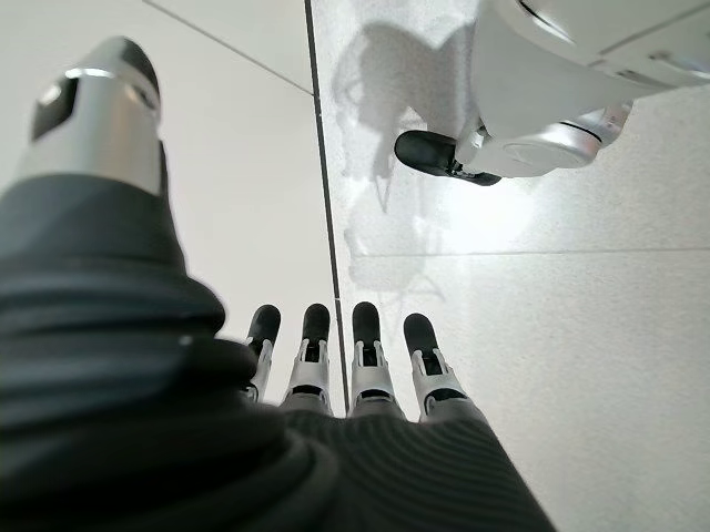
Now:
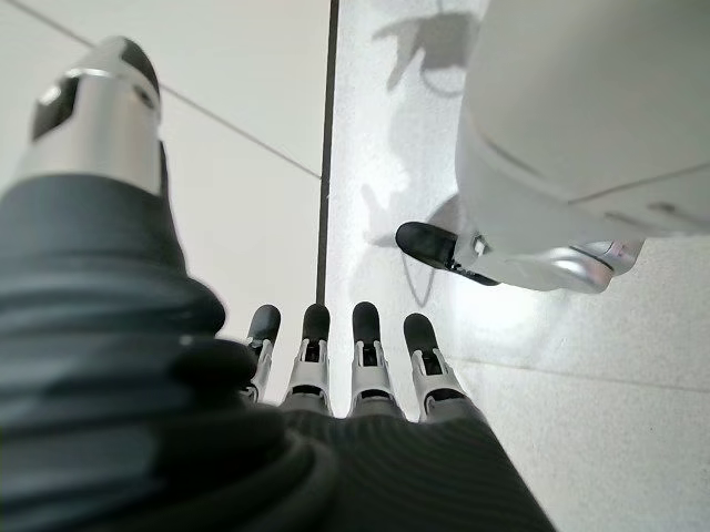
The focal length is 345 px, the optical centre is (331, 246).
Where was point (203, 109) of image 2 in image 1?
[194, 28]
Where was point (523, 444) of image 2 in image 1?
[523, 317]
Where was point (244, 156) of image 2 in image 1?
[241, 79]
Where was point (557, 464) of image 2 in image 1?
[553, 328]
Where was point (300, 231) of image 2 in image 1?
[302, 155]
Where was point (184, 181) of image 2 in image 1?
[194, 113]
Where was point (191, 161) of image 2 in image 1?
[195, 90]
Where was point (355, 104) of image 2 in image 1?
[336, 3]
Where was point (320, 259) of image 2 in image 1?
[323, 182]
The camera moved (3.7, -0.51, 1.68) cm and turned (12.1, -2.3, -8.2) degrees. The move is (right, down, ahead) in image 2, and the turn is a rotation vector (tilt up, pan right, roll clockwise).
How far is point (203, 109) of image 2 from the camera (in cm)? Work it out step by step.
Same point in image 1: (194, 28)
Lens distortion: small
With the camera's turn undone = (194, 28) rotated by (-12.1, 2.3, 8.2) degrees = (247, 107)
Disparity in x = 247 − 203 = 44 px
Pixels from centre = 247 − 331 = -84 px
Depth = (focal length × move right − pixels from centre × move ahead) ÷ disparity = (345 × 3.7 − (-84) × 1.68) ÷ 44 = (1276.5 − (-141.12)) ÷ 44 = 1417.62 ÷ 44 = 32.2 cm
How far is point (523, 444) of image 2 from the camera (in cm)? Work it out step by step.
Same point in image 1: (523, 317)
Lens distortion: too large to triangulate
Depth ≈ 54.5 cm
